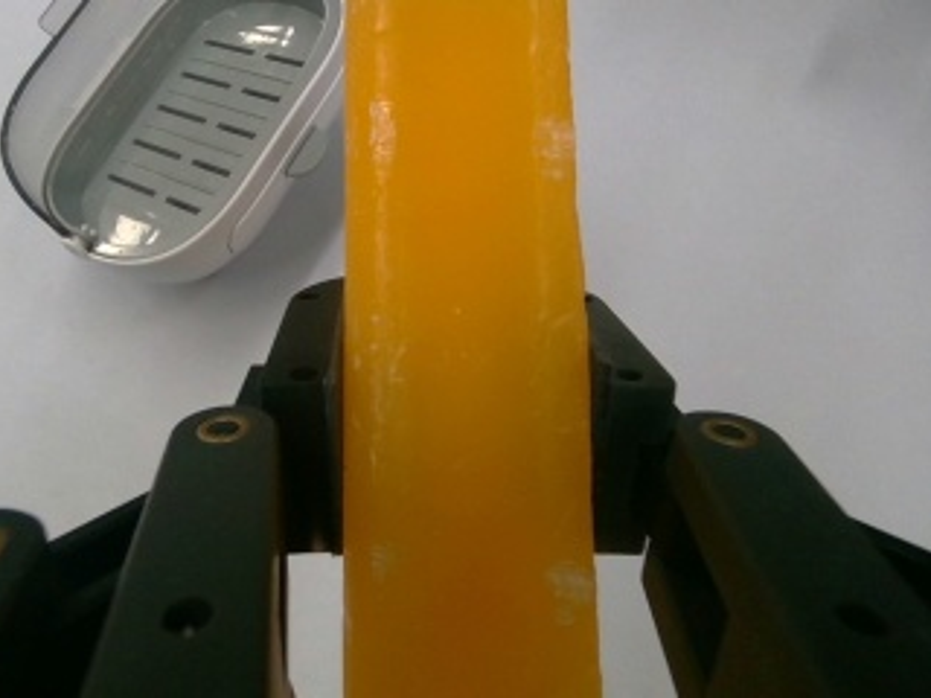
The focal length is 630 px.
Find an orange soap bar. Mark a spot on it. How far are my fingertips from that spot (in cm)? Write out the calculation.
Where the fingertips would meet: pixel (426, 322), depth ≈ 10.8 cm
Orange soap bar: pixel (464, 321), depth ≈ 8.4 cm
Forward = object depth - fingertip depth = 8.4 - 10.8 = -2.4 cm
Right of the fingertips ≈ 0.4 cm
Down from the fingertips ≈ 0.1 cm
Straight-line distance = √(forward² + right² + down²) = √((-2.4)² + 0.4² + 0.1²) = 2.4 cm
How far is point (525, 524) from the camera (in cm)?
8.0
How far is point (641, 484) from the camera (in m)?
0.083
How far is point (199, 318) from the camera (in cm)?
24.3
